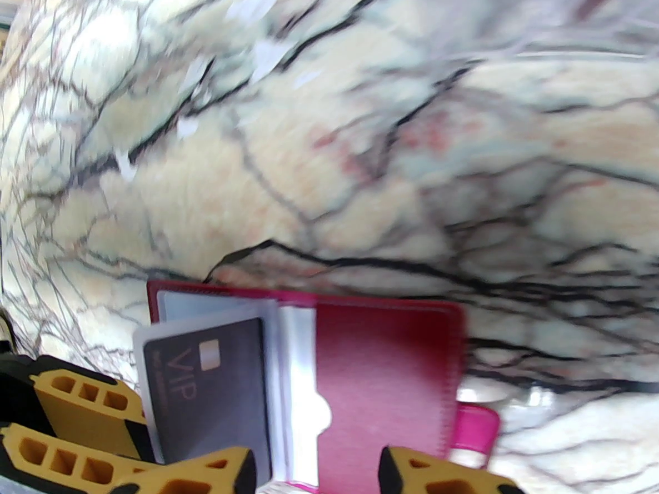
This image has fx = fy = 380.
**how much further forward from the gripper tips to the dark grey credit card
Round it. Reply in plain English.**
Along the tool axis, the dark grey credit card sits beyond the tool tip by 4 cm.

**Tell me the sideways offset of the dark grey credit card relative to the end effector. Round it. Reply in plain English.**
Laterally, the dark grey credit card lies away from the gripper tips by 5 cm left.

